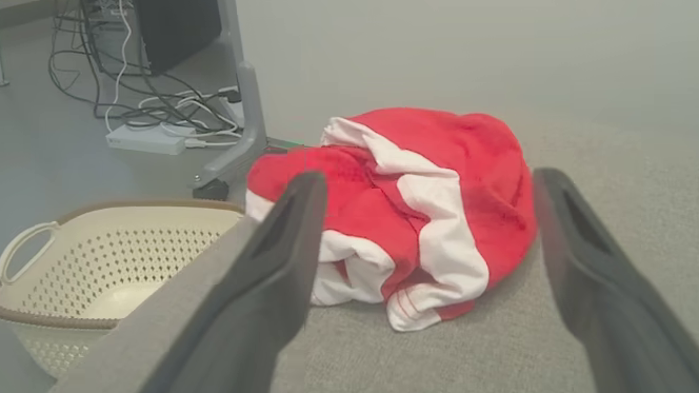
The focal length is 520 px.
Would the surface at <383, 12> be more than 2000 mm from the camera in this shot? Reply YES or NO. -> NO
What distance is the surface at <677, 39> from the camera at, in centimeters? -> 63.4 cm
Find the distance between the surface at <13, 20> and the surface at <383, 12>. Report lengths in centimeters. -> 186.5 cm
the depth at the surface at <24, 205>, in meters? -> 1.256 m
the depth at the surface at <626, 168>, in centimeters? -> 39.2 cm
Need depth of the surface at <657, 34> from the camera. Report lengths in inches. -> 25.3 in
